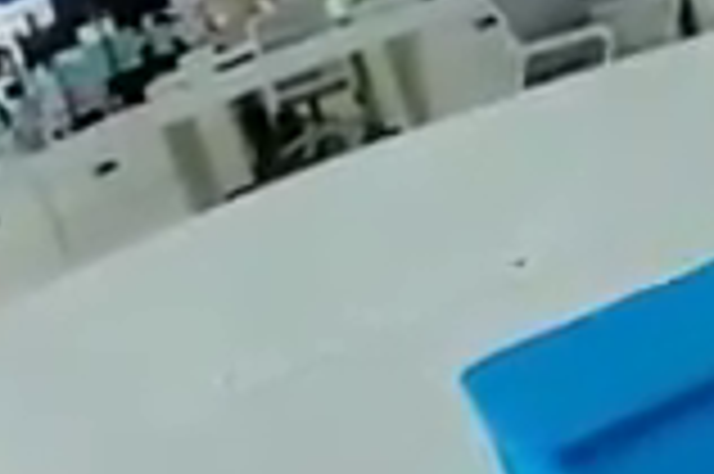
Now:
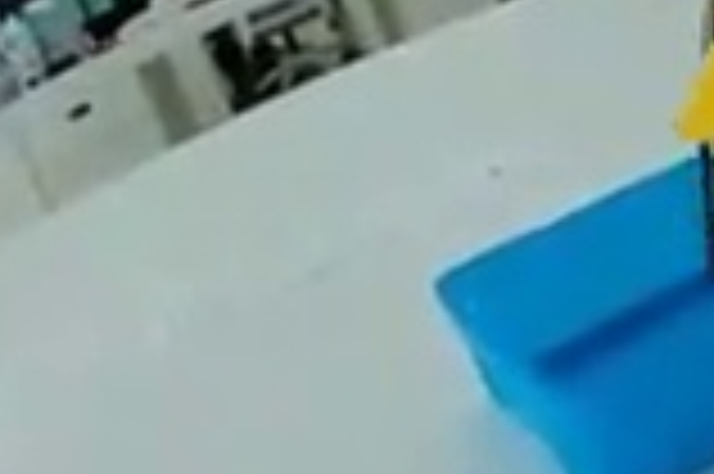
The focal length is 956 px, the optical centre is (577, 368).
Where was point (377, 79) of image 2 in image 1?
[404, 159]
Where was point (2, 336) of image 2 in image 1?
[22, 390]
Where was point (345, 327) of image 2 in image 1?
[368, 408]
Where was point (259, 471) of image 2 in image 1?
out of view
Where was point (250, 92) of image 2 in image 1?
[274, 160]
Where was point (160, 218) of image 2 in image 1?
[184, 285]
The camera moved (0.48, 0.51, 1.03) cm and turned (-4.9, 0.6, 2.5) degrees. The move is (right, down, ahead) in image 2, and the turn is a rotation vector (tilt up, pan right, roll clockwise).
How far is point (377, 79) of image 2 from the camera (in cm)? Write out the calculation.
Same point in image 1: (404, 159)
Lens distortion: too large to triangulate
Depth by eye ≈ 94.1 cm
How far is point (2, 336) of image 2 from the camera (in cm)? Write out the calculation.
Same point in image 1: (22, 390)
Lens distortion: too large to triangulate
Depth by eye ≈ 67.3 cm
